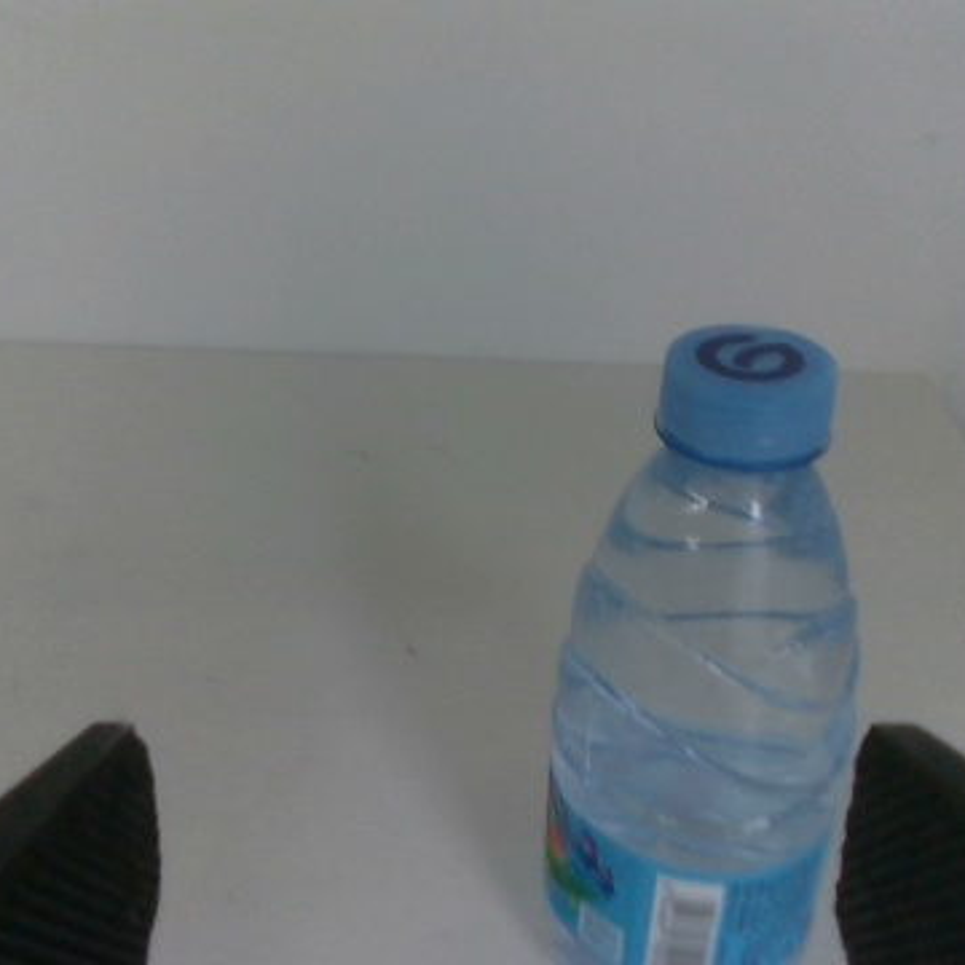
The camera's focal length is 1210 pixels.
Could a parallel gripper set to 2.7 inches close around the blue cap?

yes

